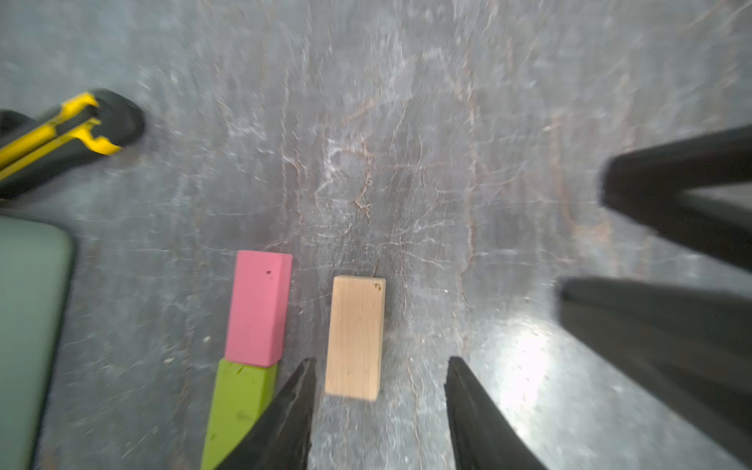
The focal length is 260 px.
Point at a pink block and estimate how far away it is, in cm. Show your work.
Location: (262, 270)
Opposite edges: (231, 305), (286, 311)
Apparent size = √((286 - 231)² + (311 - 305)²) = 55 px
Actual size ≈ 3.2 cm
Distance = focal length · actual size / apparent size = 260 · 3.2 / 55 = 15.1 cm
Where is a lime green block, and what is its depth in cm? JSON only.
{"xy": [244, 385], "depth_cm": 14.8}
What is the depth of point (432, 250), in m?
0.16
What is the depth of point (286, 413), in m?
0.07
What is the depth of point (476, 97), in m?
0.16
